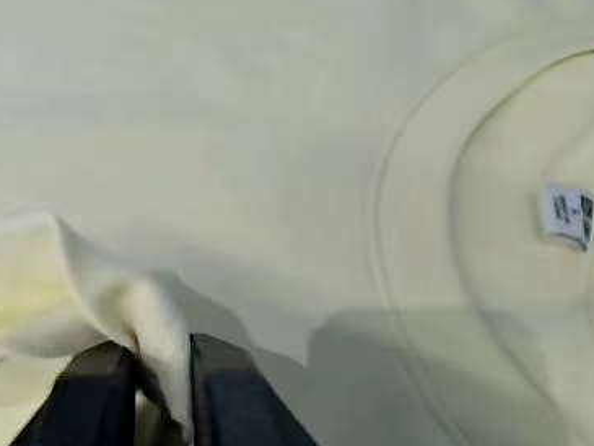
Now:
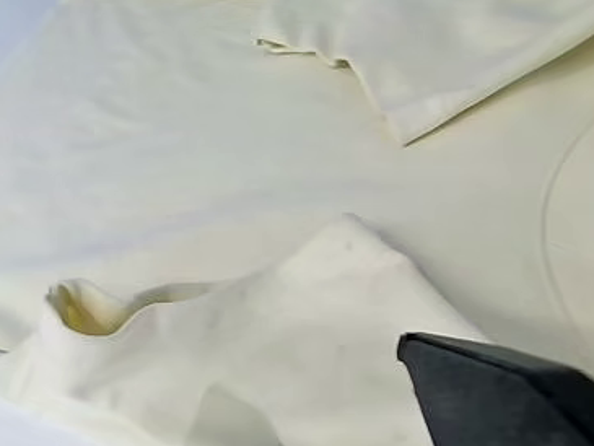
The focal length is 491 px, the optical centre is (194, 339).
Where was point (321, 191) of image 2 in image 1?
[120, 111]
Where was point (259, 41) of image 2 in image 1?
out of view
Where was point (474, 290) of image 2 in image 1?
[263, 267]
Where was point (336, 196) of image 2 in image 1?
[136, 121]
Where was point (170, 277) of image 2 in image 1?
out of view
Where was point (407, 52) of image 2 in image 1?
out of view
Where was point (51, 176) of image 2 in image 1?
out of view
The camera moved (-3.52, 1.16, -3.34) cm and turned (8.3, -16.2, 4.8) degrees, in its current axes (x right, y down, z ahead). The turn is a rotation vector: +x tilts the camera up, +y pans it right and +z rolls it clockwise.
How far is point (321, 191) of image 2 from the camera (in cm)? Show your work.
Match in image 1: (120, 111)
Lens distortion: small
With the camera's turn undone = (120, 111) rotated by (-8.3, 16.2, -4.8) degrees = (245, 195)
Parallax in x = 245 - 321 = -76 px
Pixels from centre = 245 - 194 = 51 px
Depth = (focal length · move right - pixels from centre · move ahead) / parallax = (491 · (-3.52) - 51 · (-3.34)) / (-76) = (-1728.32 - (-170.34)) / (-76) = -1557.98 / (-76) = 20.5 cm
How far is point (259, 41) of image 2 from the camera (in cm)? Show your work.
Match in image 1: out of view, so can't triangulate
Depth ≈ 29.2 cm
